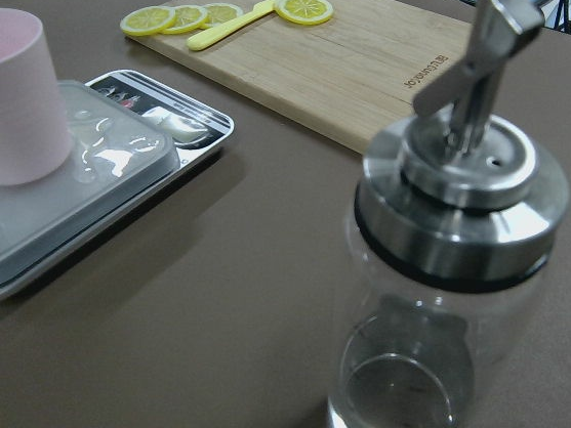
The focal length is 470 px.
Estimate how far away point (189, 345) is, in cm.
25.5
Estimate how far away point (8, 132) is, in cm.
25.7
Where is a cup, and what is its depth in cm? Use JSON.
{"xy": [35, 136], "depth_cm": 27.1}
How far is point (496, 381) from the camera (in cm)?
24.4
